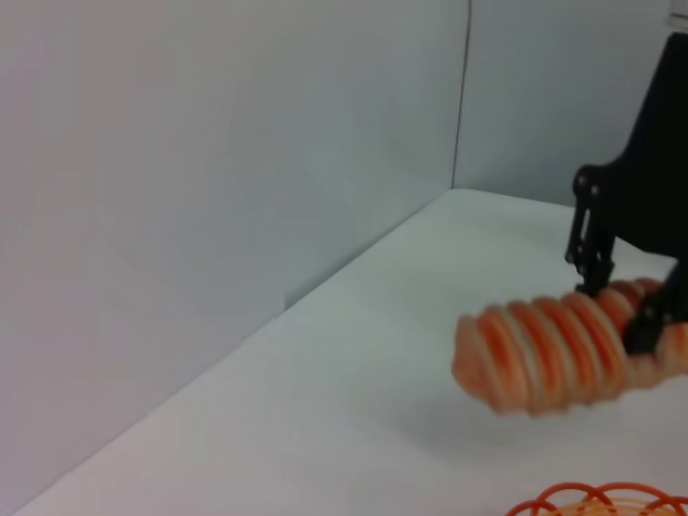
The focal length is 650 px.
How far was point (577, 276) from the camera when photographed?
24.54 inches

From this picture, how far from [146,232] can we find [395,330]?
228 mm

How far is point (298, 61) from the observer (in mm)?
491

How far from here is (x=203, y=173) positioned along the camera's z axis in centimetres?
43.4

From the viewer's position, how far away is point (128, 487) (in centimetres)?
39.5

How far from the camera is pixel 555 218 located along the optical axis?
0.749 meters

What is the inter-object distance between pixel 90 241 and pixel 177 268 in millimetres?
76

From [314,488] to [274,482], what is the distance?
0.025m

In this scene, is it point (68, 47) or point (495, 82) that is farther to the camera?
point (495, 82)

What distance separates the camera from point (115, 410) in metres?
0.424

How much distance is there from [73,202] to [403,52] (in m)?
0.381

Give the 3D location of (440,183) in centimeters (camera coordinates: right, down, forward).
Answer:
(12.6, -9.5, 79.4)

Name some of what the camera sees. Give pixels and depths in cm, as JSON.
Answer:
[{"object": "pale wall", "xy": [214, 161], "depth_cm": 44.0}]

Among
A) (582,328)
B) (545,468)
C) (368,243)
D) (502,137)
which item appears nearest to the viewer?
(582,328)

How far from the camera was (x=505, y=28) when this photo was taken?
737 millimetres

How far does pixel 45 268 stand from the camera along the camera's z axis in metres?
0.351

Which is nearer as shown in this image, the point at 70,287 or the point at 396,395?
the point at 70,287

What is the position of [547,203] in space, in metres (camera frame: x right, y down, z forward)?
(0.253, -0.069, 0.789)
